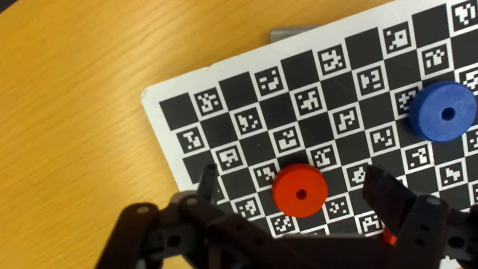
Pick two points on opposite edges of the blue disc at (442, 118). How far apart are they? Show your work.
Physical size ≈ 3.6 cm
Edges: (442, 82), (442, 141)
Apparent size = 141 − 82 = 59 px
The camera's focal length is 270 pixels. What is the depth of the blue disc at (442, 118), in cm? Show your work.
Depth = focal length × physical size / apparent size = 270 × 3.6 / 59 = 16.5 cm
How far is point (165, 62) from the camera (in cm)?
18.7
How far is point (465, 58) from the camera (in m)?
0.167
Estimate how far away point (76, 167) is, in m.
0.204
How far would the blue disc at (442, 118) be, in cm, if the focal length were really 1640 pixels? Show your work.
Depth = focal length × physical size / apparent size = 1640 × 3.6 / 59 = 100.1 cm
